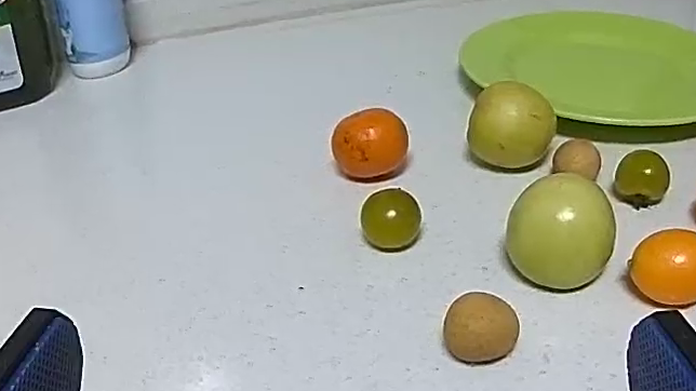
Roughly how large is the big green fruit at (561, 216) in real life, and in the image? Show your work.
Actual size ~ 4.9 cm
Edges: (555, 288), (566, 173)
Size in the image = sqrt((566 - 555)**2 + (288 - 173)**2) = 116 px
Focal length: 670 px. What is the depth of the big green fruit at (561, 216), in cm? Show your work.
Depth = focal length * actual size / size in the image = 670 * 4.9 / 116 = 28.3 cm
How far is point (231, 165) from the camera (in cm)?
39.8
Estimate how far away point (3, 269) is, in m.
0.310
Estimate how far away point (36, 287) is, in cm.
29.5
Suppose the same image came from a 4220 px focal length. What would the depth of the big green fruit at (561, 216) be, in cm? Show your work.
Depth = focal length * actual size / size in the image = 4220 * 4.9 / 116 = 178.3 cm
